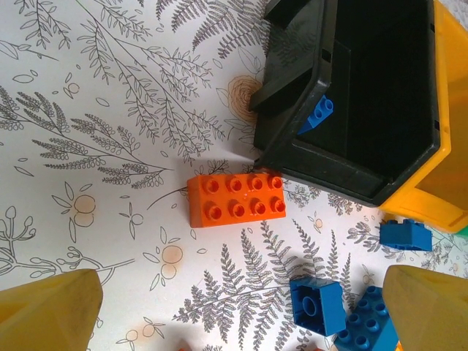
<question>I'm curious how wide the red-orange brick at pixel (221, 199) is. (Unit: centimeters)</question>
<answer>3.0 cm</answer>
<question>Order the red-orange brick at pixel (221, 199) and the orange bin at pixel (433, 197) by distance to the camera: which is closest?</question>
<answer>The red-orange brick is closest.</answer>
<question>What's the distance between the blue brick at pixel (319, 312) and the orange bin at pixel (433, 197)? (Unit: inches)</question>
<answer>Straight line: 5.8 in.</answer>
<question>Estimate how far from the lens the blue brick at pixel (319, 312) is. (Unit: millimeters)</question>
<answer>About 193 mm from the camera.</answer>
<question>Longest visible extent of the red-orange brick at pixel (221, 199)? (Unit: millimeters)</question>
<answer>65 mm.</answer>
